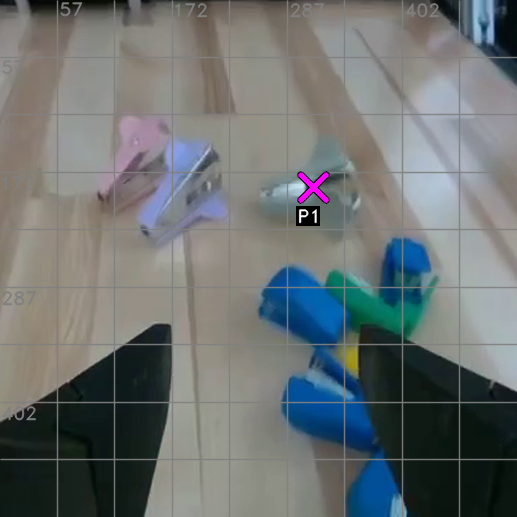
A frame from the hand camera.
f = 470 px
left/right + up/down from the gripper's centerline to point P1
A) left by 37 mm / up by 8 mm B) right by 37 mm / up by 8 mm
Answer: B) right by 37 mm / up by 8 mm
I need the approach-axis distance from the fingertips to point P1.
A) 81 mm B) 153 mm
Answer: B) 153 mm
